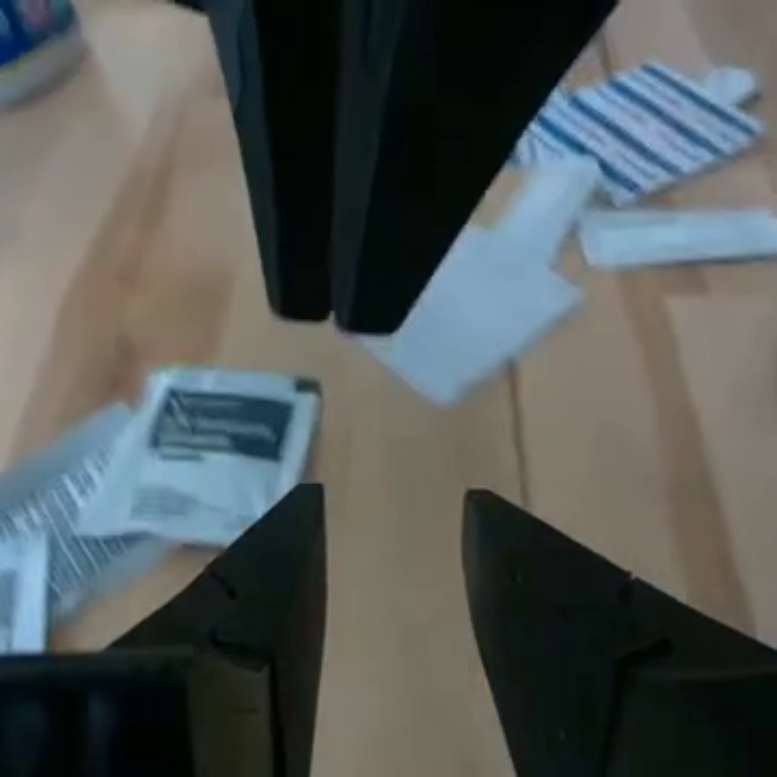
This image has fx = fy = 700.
camera depth of the plain white packet near (x=212, y=452) - 183 mm.
the plain white packet near (x=212, y=452) est. width - 52 mm.
